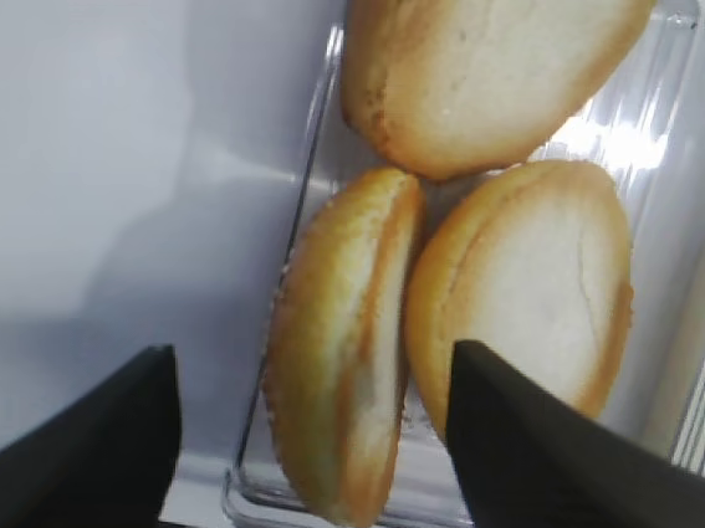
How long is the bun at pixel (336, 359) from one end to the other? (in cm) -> 7.9 cm or so.
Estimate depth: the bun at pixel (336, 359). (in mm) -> Maybe 127 mm.
